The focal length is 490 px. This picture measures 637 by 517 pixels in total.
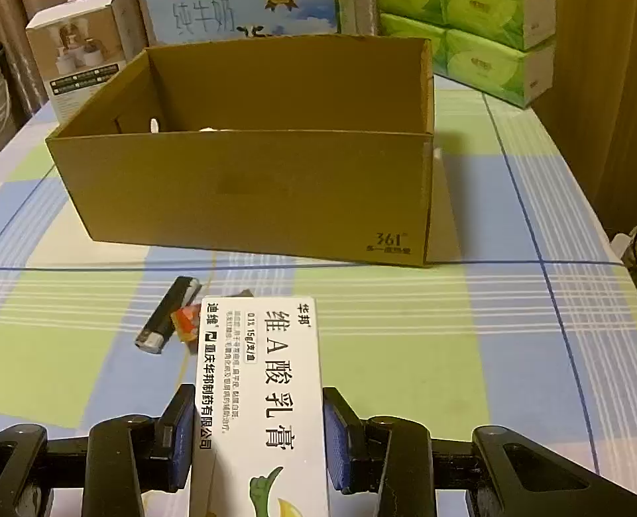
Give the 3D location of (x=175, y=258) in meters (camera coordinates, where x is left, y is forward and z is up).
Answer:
(0.135, 0.457, 0.000)

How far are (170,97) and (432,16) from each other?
1.264 feet

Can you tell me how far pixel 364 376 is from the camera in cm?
34.9

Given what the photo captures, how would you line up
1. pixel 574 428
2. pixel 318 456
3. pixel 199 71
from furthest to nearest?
pixel 199 71
pixel 574 428
pixel 318 456

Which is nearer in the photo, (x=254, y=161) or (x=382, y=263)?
(x=254, y=161)

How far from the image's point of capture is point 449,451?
0.091 meters

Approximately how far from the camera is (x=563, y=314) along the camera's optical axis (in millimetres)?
373

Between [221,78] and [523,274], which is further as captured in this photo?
[221,78]

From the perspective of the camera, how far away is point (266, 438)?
0.401 ft

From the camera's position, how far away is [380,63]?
0.506 metres

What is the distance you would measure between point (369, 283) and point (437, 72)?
43.5 centimetres

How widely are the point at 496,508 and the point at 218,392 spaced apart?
84 mm

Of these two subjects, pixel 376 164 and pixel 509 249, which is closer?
pixel 376 164

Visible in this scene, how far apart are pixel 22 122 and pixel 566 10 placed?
68.58 inches

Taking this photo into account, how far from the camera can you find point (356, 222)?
40.1cm

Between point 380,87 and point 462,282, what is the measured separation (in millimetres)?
246

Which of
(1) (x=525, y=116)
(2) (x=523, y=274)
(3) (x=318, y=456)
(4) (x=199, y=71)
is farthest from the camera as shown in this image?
(1) (x=525, y=116)

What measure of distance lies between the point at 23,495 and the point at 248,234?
0.379m

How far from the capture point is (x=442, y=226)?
46.0 centimetres

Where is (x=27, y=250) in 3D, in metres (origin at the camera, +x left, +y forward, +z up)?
(0.323, 0.486, 0.012)

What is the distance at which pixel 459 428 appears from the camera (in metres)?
0.312

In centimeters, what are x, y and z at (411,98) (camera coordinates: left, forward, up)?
(-10.6, 52.8, 17.8)

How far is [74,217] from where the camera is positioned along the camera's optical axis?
20.52 inches
